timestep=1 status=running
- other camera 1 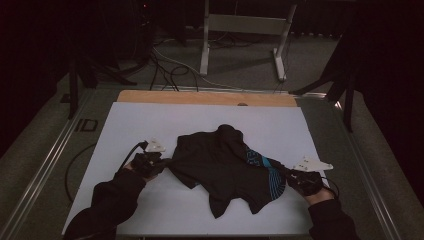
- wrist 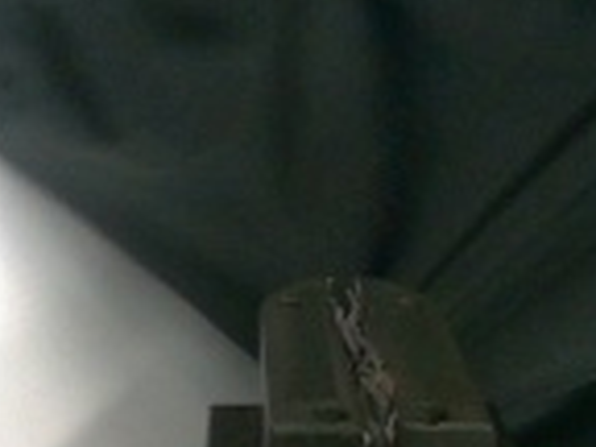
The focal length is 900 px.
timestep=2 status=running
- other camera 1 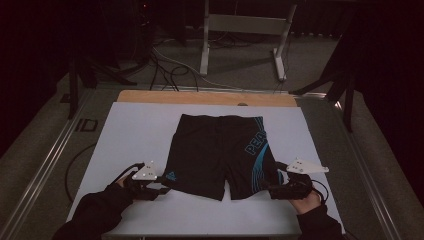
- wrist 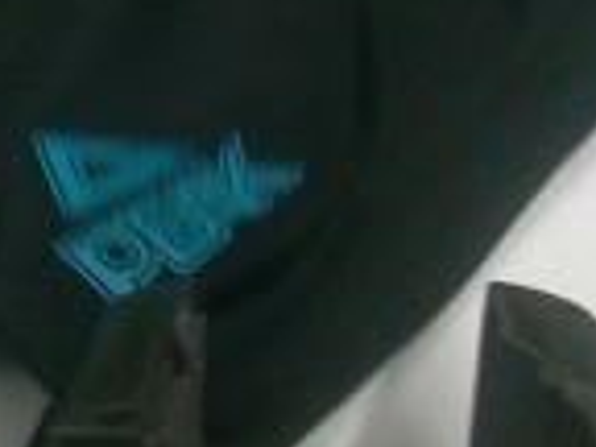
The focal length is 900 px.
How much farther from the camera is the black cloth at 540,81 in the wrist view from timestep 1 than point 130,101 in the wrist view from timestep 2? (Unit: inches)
2.9 in
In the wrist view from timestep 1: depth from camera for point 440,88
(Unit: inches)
8.0 in
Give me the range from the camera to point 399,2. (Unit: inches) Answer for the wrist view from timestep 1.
8.3 in
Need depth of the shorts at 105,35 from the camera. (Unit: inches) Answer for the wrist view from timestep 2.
5.5 in
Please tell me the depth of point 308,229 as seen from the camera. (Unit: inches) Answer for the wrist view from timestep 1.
7.1 in
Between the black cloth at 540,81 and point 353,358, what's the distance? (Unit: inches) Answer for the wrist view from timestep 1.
5.1 in
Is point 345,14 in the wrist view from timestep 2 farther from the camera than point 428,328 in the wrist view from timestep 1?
yep
